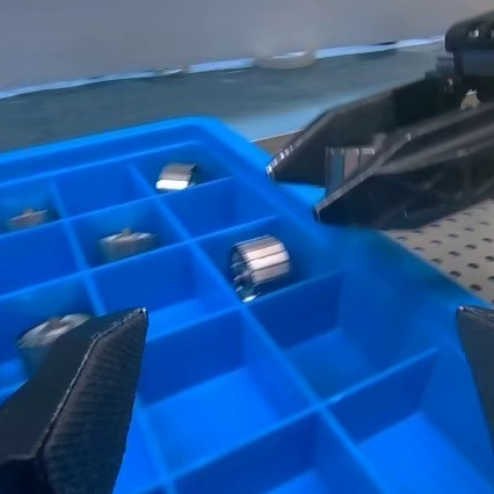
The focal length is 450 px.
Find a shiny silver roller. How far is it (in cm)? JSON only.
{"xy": [260, 260], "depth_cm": 22.1}
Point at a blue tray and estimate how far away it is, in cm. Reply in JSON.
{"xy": [314, 426], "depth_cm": 15.4}
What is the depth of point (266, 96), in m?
0.55
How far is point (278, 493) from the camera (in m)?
0.16
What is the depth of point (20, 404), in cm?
6.6
